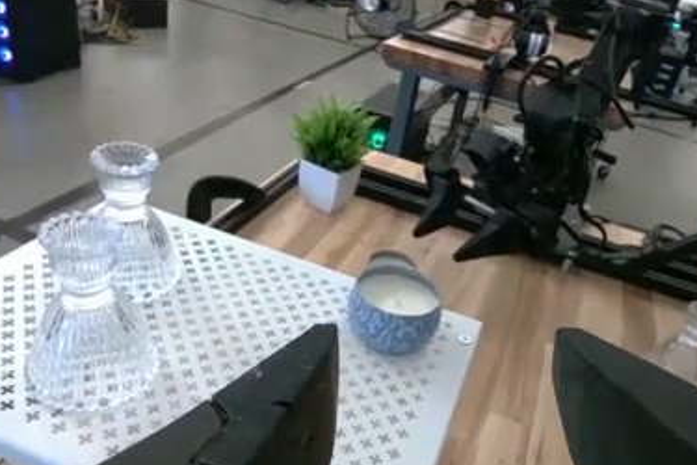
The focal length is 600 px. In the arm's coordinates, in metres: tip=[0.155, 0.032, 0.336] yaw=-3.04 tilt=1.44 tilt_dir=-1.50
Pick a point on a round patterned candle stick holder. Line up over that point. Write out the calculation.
Round patterned candle stick holder: pixel (396, 307)
Going straight down, the gripper lands: below the image
Error right in the image ≈ 0.015 m
Error up in the image ≈ 0.242 m
Image right, in the arm's axes = (cos(yaw), sin(yaw)) = (cos(-3.04), sin(-3.04)) = (-0.995, -0.101)
Image up, in the arm's axes = (-sin(yaw), cos(yaw)) = (0.101, -0.995)
Move = error right · image right + error up · image up = 0.015 · (-0.995, -0.101) + 0.242 · (0.101, -0.995) = (0.010, -0.242) m
New position = tip + move = (0.155, 0.032) + (0.010, -0.242) = (0.165, -0.210) m
Length of the move = √(0.010² + (-0.242)²) = 0.242 m
Lined up already (within 0.02 m)? 0.242 ≥ 0.02, so no
